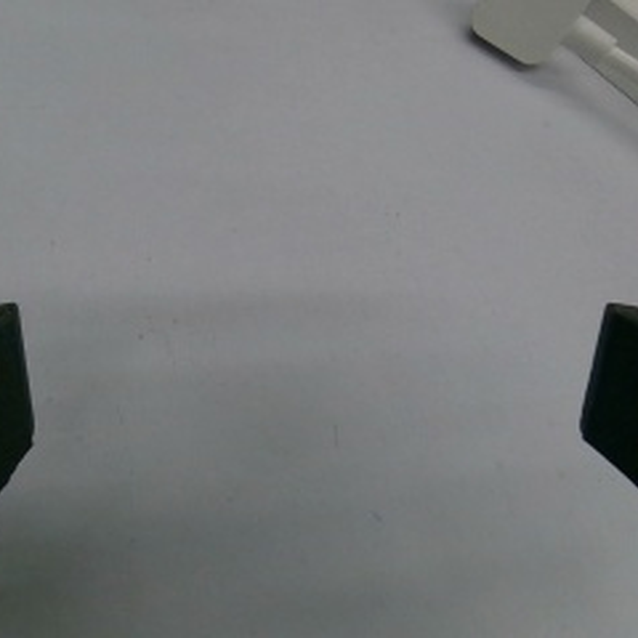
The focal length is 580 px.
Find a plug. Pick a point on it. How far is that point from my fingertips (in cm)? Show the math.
Where the fingertips would meet: pixel (320, 329), depth ≈ 11.2 cm
Plug: pixel (525, 27), depth ≈ 22.4 cm
Forward = object depth - fingertip depth = 22.4 - 11.2 = 11.2 cm
Right of the fingertips ≈ 9.0 cm
Down from the fingertips ≈ -11.6 cm
Total distance = √(forward² + right² + down²) = √(11.2² + 9.0² + (-11.6)²) = 18.5 cm
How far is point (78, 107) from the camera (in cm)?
16.9
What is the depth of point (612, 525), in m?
0.140
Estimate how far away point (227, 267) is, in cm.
15.2
